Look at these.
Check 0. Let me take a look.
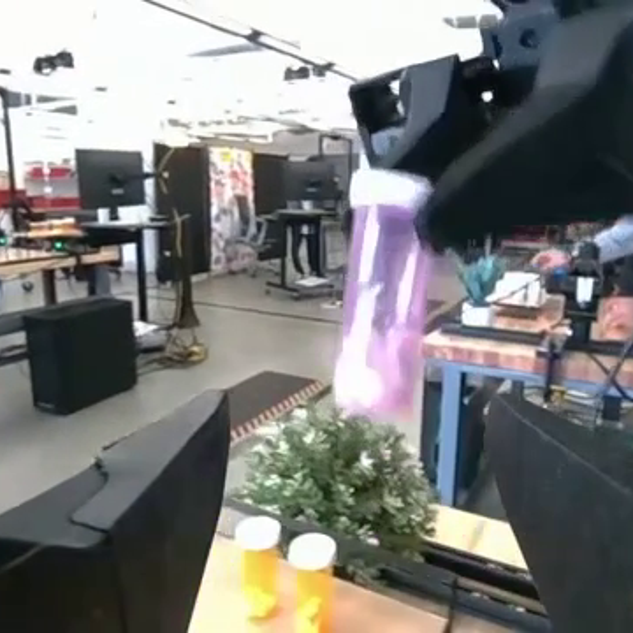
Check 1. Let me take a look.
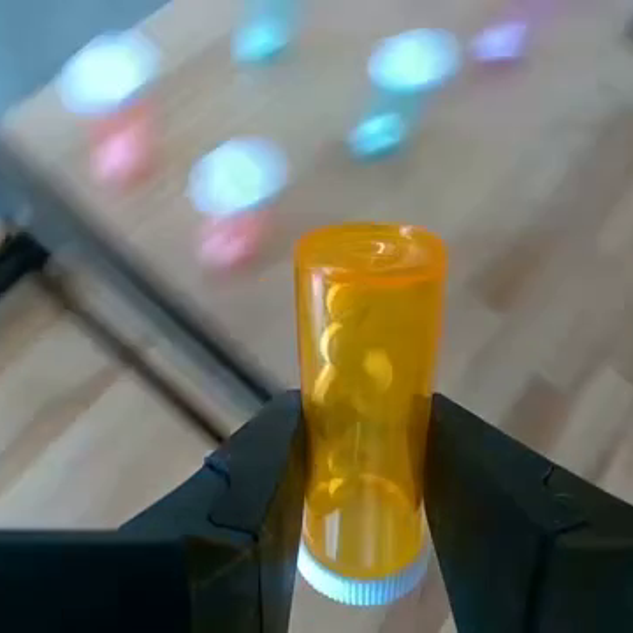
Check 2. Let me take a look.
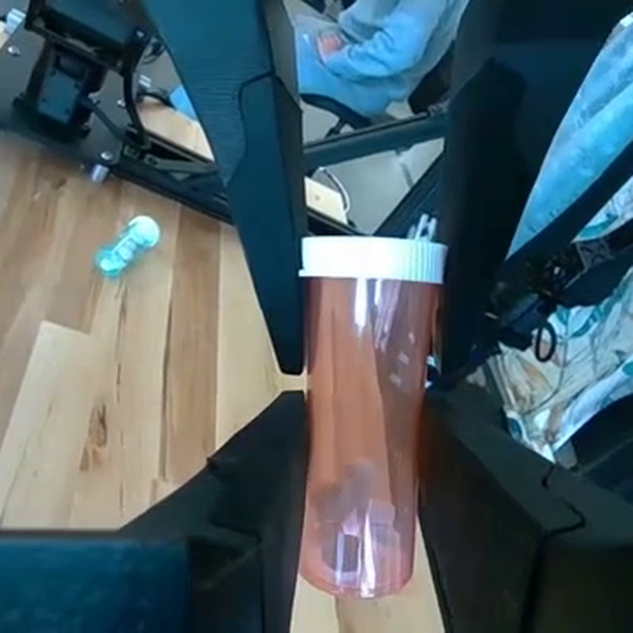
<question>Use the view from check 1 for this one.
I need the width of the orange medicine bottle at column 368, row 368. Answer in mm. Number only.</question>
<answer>21</answer>
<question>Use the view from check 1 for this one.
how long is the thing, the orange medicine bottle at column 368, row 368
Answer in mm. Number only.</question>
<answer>60</answer>
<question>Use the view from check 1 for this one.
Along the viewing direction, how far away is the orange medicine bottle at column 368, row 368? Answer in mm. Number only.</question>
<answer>86</answer>
